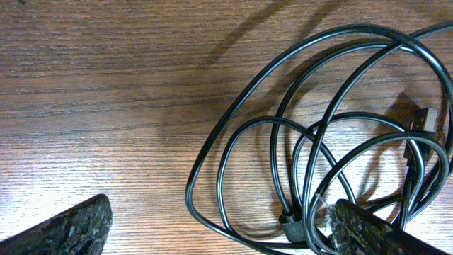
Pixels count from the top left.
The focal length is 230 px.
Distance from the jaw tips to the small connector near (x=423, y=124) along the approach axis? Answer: ~1.6 inches
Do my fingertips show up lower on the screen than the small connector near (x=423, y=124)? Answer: yes
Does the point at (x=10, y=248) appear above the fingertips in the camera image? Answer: no
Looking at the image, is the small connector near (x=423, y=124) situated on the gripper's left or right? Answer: right
